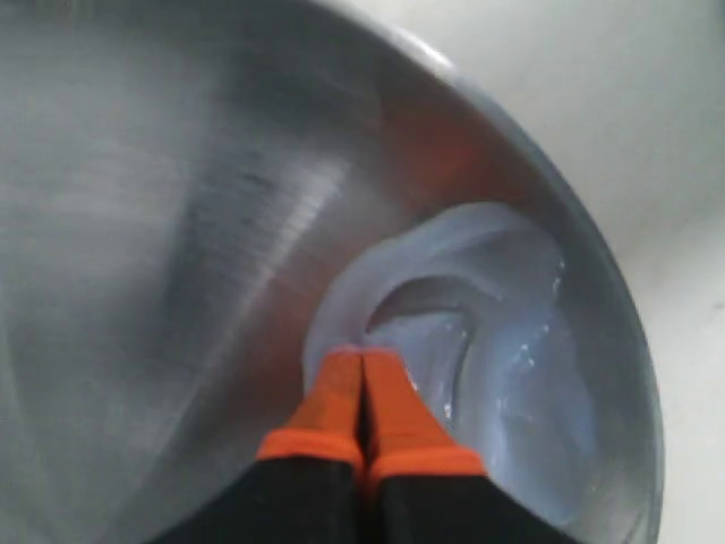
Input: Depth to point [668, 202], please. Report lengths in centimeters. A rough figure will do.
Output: 12
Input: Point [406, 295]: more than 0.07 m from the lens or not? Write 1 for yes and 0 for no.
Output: 1
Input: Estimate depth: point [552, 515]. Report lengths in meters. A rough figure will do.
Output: 0.14
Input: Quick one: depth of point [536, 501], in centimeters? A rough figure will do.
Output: 14
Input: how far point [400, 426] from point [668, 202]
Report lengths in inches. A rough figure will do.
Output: 3
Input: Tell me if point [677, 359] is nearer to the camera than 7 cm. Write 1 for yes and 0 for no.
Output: 0
